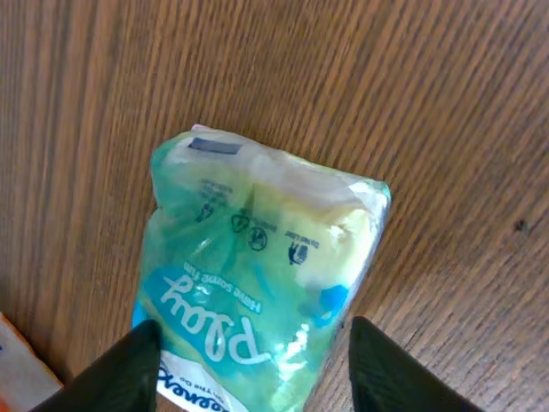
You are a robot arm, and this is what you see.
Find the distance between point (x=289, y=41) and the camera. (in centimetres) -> 8.7cm
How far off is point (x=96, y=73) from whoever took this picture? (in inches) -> 4.3in
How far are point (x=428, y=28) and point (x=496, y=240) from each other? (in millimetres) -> 48mm
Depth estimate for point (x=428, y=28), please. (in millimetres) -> 77mm
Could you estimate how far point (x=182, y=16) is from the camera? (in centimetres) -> 9.4cm
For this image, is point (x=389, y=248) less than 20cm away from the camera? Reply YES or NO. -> YES
